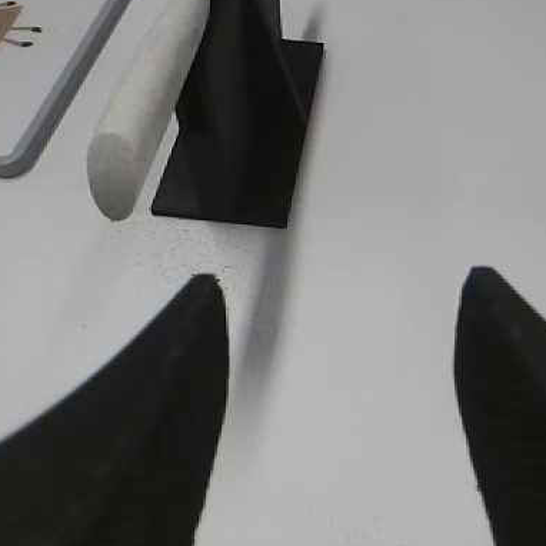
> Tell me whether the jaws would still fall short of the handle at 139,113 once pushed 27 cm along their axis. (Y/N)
N.
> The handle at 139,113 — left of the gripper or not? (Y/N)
Y.
